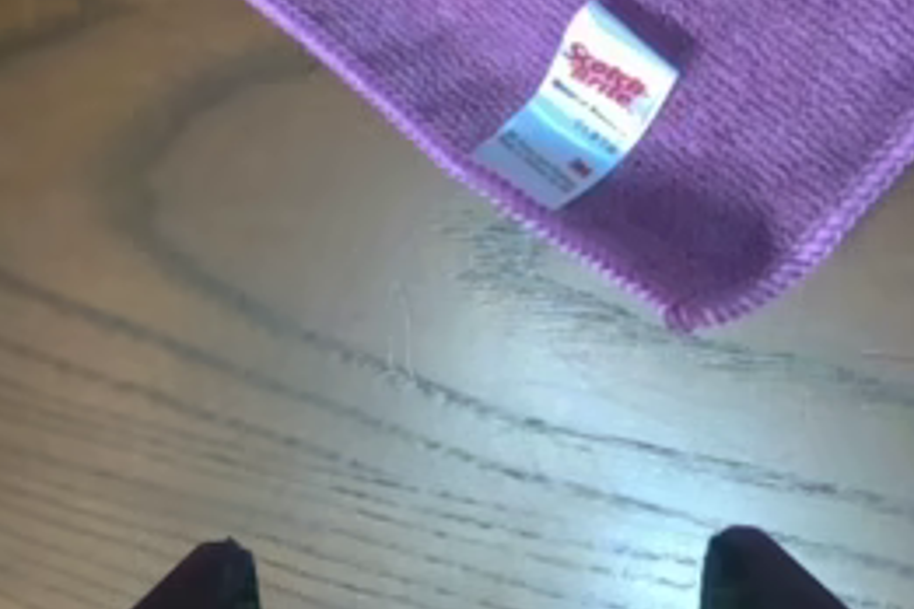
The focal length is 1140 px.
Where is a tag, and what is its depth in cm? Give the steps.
Location: (558, 145)
Opposite edges: (523, 191), (635, 39)
Span in the image = √((635 - 523)² + (191 - 39)²) = 189 px
Real span ≈ 3.3 cm
Distance = focal length × real span / span in the image = 1140 × 3.3 / 189 = 19.9 cm
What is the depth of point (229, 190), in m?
0.25
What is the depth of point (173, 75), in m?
0.25
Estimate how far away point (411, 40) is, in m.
0.22
